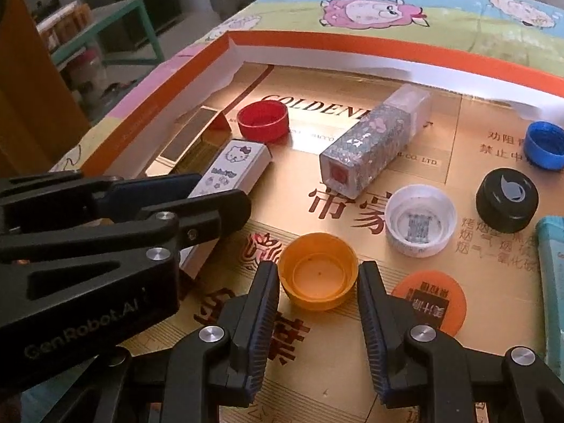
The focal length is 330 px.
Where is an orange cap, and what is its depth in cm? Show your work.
Pixel: (319, 271)
Opposite edges: (311, 233), (328, 310)
Span in the image = sqrt((328 - 311)^2 + (310 - 233)^2) = 79 px
Physical span ≈ 3.0 cm
Distance = focal length * physical span / span in the image = 330 * 3.0 / 79 = 12.5 cm
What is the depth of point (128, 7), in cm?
110.8
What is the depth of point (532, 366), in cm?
5.9
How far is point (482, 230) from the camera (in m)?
0.135
